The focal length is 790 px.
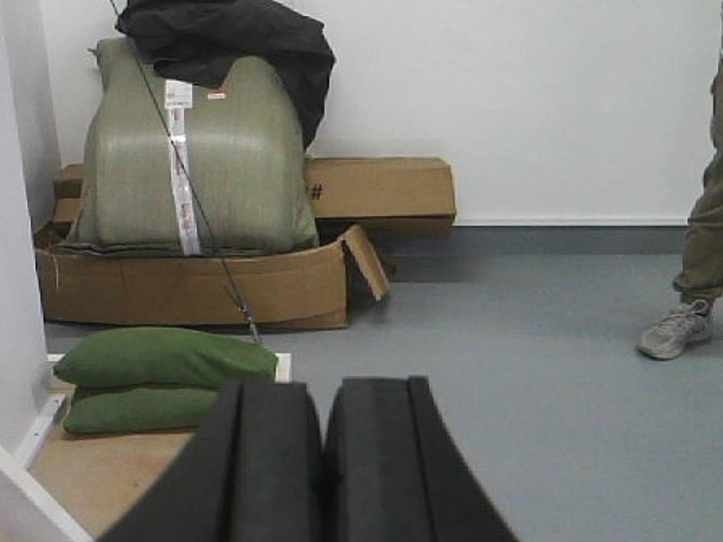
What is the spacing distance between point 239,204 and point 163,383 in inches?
21.21

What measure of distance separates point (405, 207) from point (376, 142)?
0.355m

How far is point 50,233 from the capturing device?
7.403 ft

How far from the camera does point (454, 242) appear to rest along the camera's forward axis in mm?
2753

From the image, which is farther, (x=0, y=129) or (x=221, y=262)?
(x=221, y=262)

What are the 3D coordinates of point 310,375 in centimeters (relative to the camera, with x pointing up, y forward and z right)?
(-26.2, 201.2, -12.7)

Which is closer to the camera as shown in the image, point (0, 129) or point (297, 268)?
point (0, 129)

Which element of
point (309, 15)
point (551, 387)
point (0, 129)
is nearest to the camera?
point (0, 129)

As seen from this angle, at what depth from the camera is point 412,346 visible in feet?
7.050

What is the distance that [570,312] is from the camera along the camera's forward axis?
235.6 centimetres

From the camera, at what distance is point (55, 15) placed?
7.961 feet

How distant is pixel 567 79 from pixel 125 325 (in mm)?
1556

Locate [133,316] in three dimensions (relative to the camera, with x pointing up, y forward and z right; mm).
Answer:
(-127, 2174, -626)

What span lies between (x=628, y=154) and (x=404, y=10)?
2.875 feet

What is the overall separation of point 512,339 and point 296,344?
58.6cm

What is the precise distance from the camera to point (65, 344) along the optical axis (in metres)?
2.134

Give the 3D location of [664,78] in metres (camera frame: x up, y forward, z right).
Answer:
(0.612, 2.558, 0.955)

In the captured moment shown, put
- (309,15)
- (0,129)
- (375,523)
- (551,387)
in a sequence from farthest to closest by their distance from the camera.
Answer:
(309,15), (551,387), (0,129), (375,523)

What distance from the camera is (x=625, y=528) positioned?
1512 millimetres

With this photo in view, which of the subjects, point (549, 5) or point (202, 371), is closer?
point (202, 371)

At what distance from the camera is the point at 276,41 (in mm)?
2212

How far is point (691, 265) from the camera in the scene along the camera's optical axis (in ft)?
6.951
